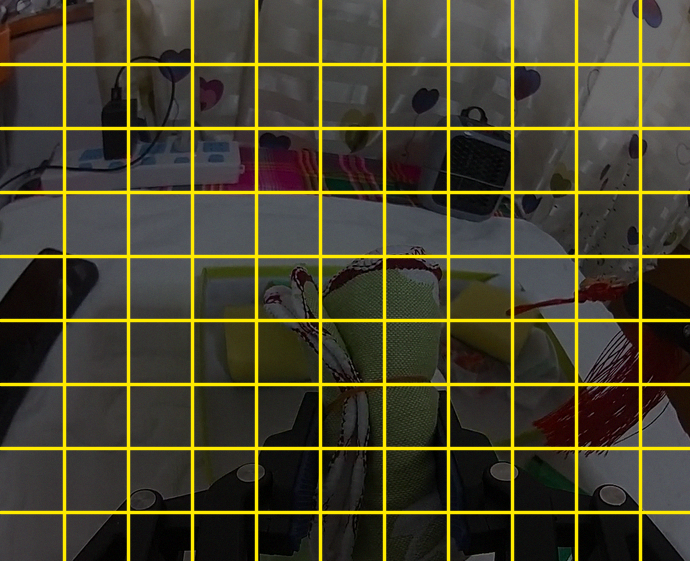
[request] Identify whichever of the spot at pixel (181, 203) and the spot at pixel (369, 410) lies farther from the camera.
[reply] the spot at pixel (181, 203)
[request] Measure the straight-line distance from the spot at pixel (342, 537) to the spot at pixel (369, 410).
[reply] 3.9 cm
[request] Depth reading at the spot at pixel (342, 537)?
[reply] 8.5 cm
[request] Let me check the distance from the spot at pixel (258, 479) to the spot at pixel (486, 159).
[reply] 44.4 cm
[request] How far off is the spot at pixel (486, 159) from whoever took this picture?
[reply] 42.0 cm
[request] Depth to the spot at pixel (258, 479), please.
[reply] 7.4 cm
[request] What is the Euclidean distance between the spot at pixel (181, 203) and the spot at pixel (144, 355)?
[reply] 18.3 cm
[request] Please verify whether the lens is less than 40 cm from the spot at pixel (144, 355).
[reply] yes
